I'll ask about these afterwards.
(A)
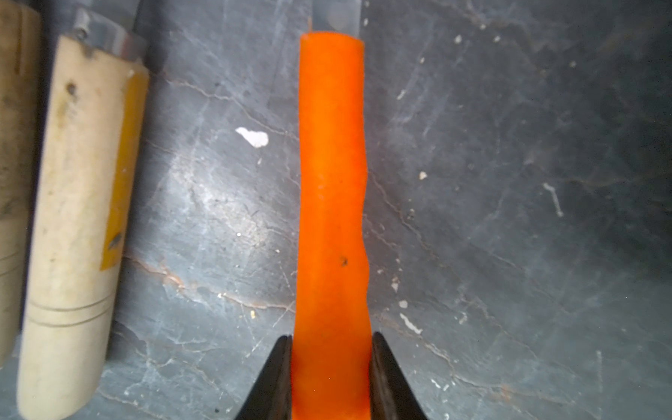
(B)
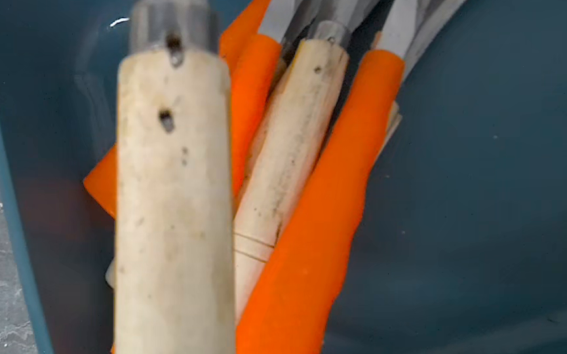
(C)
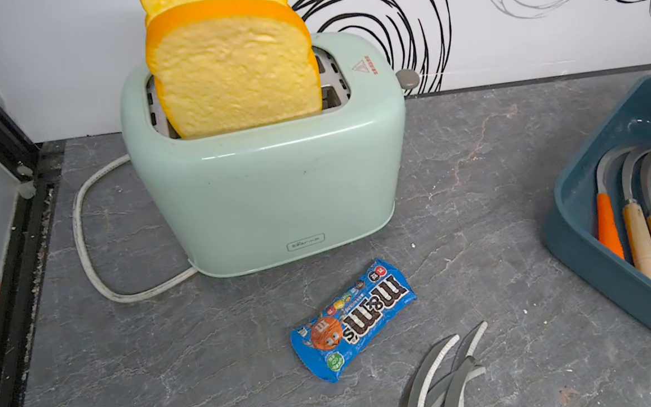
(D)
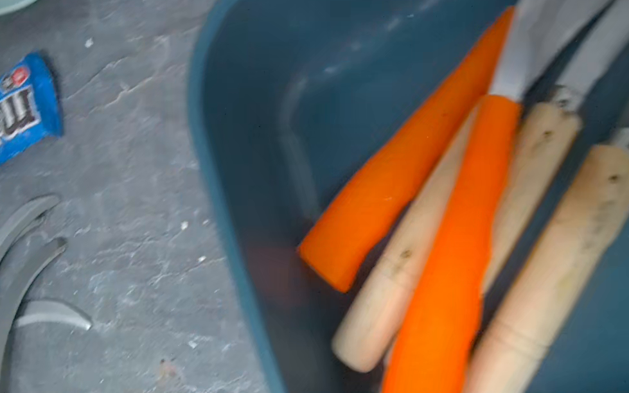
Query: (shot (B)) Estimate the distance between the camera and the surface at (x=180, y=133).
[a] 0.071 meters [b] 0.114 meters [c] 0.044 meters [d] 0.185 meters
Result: a
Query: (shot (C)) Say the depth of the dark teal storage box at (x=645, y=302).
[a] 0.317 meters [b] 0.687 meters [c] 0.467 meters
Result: a
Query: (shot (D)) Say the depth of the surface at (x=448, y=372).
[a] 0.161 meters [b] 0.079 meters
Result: a
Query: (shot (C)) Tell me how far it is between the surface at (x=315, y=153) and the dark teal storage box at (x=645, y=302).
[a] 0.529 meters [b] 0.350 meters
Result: b
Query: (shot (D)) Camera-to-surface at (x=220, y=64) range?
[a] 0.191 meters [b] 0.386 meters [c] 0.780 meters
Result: a
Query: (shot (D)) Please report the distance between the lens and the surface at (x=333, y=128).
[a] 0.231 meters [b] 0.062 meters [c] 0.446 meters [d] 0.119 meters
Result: a
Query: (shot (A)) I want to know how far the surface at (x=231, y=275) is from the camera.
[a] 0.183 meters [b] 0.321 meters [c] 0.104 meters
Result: c
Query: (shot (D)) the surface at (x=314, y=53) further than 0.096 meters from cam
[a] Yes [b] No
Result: a
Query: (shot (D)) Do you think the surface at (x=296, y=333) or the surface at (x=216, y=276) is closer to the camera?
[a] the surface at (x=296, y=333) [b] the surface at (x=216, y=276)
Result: a
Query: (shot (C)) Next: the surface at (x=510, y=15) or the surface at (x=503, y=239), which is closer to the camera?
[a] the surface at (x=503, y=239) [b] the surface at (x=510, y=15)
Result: a
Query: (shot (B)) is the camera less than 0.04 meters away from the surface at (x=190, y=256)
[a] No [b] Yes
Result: a
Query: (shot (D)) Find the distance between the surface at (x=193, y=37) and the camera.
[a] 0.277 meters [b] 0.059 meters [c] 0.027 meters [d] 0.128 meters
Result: a
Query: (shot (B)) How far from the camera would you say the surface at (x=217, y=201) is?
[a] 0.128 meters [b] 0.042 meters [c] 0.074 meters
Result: c
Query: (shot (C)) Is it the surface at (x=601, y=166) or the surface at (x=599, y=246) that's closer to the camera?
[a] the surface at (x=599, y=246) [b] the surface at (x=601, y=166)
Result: a
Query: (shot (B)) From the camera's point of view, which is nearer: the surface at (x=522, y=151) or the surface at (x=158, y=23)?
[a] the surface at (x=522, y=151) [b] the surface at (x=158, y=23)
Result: b
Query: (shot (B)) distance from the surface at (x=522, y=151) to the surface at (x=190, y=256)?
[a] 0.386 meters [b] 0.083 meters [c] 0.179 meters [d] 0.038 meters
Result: c
